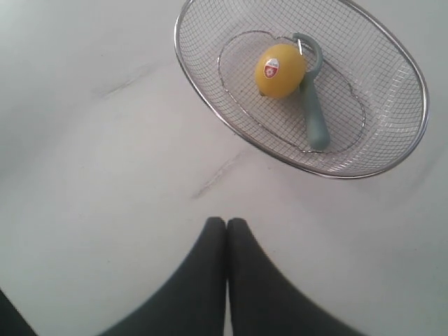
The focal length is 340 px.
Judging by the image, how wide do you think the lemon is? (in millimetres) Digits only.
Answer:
56
